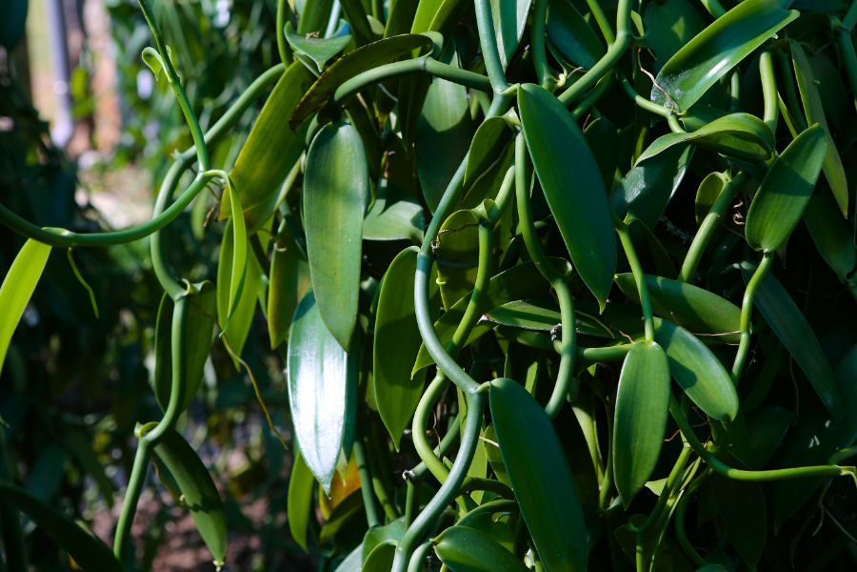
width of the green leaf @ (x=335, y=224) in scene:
3.8 centimetres
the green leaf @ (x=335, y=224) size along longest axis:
15.0 centimetres
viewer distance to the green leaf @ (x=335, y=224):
87.1 centimetres
